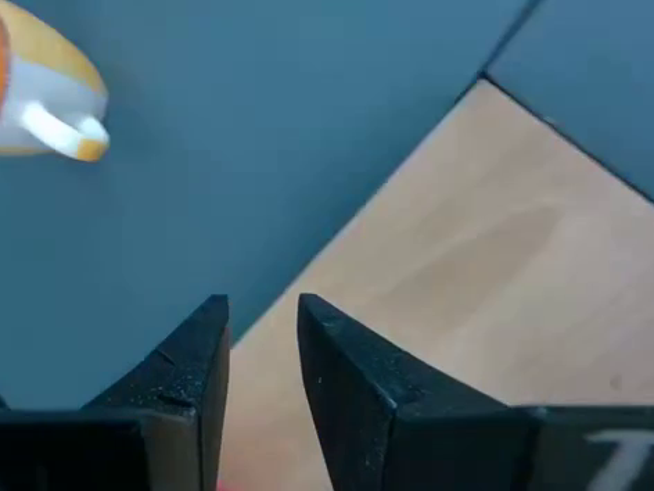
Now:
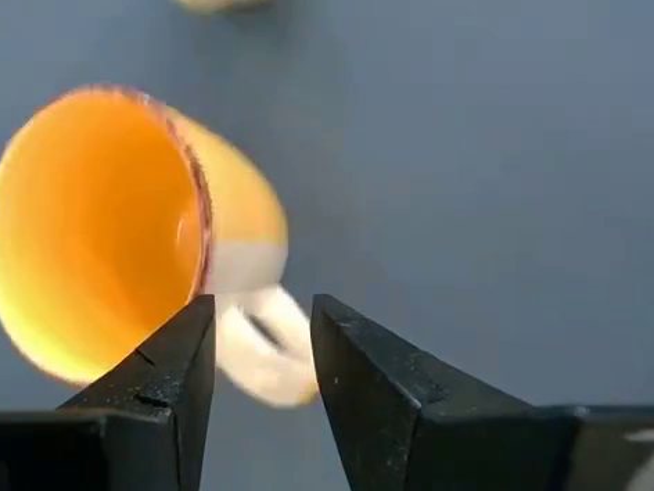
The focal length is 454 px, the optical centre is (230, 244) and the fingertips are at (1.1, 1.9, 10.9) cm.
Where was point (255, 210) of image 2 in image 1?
[52, 48]
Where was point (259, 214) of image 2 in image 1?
[56, 52]
